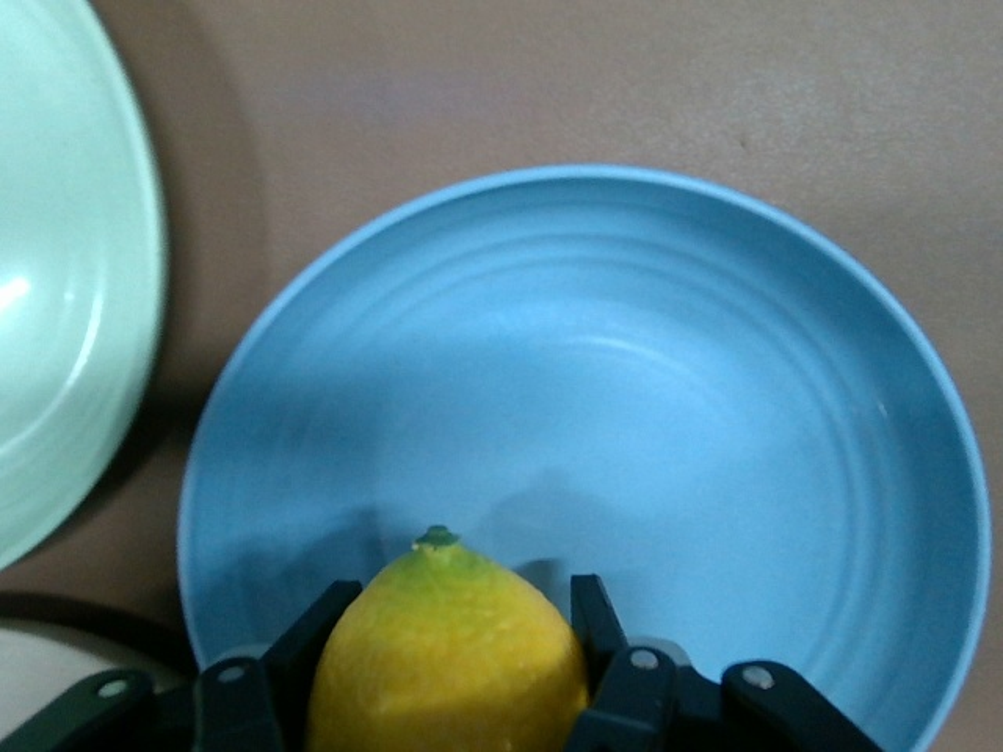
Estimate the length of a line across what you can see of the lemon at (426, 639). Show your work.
Physical span ≈ 4.7 cm
Opposite edges: (329, 639), (575, 639)
Span in pixels = 575 - 329 = 246 px
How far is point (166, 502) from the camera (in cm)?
17.9
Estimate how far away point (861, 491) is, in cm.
16.1
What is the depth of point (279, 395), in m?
0.160
